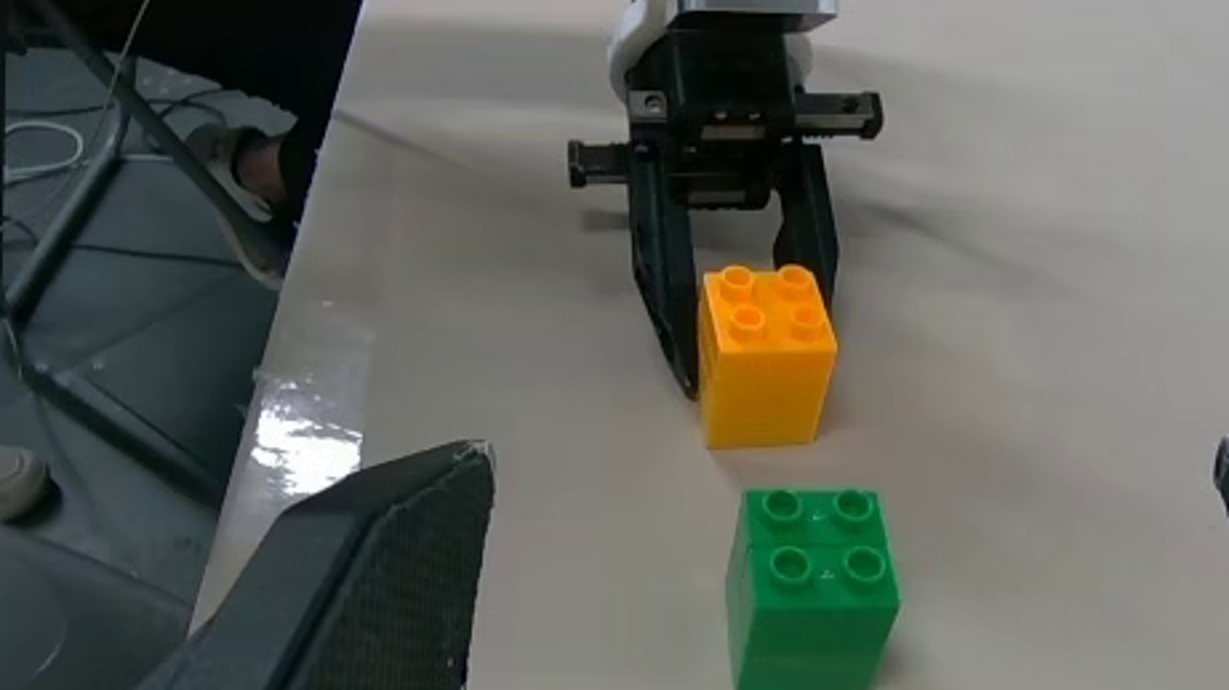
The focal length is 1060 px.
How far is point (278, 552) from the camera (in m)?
0.07
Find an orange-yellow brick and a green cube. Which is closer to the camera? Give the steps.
Orange-yellow brick: pixel (766, 339), depth ≈ 26.8 cm
Green cube: pixel (814, 603), depth ≈ 21.8 cm
Comparison: 21.8 < 26.8
Answer: green cube
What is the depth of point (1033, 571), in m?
0.27
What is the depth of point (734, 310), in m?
0.27
